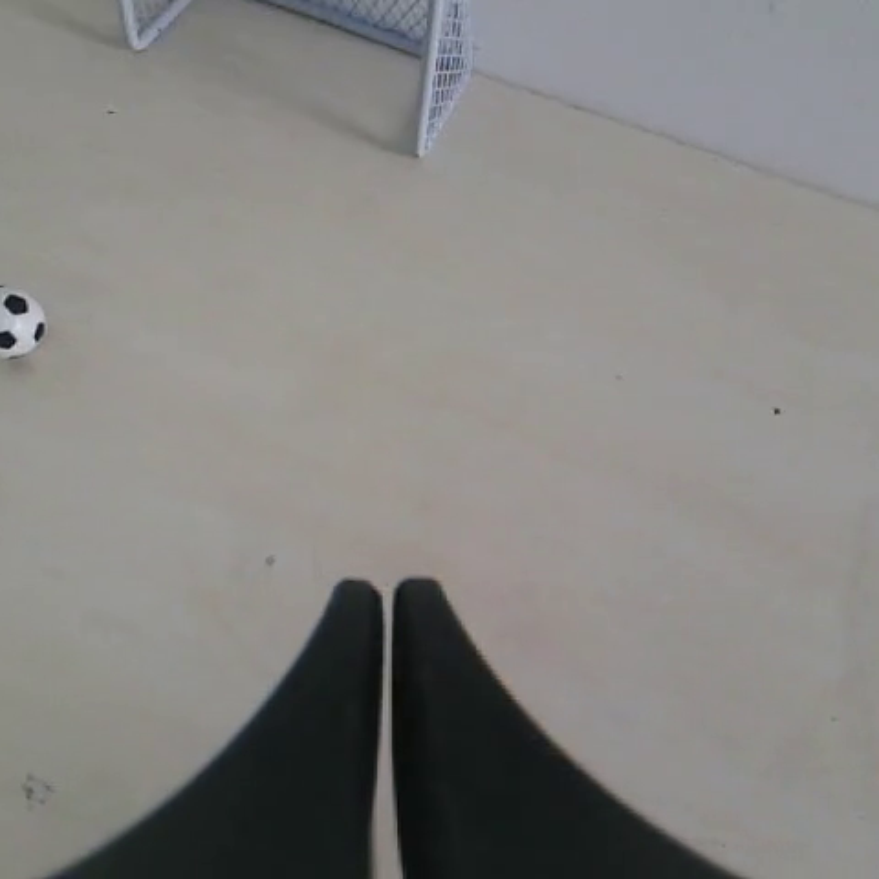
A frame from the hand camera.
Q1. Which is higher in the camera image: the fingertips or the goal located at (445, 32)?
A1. the goal located at (445, 32)

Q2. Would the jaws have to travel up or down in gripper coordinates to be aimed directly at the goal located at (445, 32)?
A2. up

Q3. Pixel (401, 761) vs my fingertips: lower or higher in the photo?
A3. lower

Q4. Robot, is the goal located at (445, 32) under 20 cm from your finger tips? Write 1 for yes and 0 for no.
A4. 0

